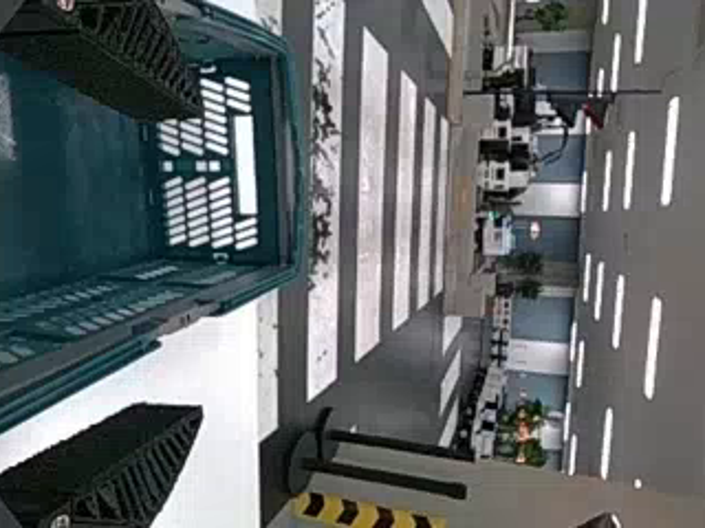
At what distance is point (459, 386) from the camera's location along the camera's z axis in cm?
892.5

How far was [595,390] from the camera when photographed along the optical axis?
9.074 metres

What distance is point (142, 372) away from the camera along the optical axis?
0.487m

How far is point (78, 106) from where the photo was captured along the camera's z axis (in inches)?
15.82

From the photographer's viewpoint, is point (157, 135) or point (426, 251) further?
point (426, 251)

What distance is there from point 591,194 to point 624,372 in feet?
20.675

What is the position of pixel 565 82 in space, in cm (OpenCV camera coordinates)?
(594.7, -509.2, 1290.9)

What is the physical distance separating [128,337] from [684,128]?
629.1 cm

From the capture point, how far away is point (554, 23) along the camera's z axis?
12.864m

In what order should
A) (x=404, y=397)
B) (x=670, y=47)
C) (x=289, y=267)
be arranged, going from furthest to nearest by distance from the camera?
(x=670, y=47)
(x=404, y=397)
(x=289, y=267)

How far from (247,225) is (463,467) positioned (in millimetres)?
2906

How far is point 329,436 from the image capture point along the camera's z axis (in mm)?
2884

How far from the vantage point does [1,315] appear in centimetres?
31.9

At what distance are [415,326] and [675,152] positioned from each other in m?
3.659

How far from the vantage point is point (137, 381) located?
48.2 cm

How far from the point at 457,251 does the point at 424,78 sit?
279.6cm

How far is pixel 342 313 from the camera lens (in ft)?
9.983

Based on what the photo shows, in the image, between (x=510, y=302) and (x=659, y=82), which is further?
(x=510, y=302)

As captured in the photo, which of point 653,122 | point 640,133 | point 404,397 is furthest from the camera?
point 640,133

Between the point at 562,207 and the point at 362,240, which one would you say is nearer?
the point at 362,240

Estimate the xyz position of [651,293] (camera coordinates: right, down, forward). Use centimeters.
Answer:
(386.8, 38.7, 591.9)

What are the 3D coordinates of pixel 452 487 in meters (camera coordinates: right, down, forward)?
(0.480, 1.069, 2.249)

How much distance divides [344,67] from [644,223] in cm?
560.6
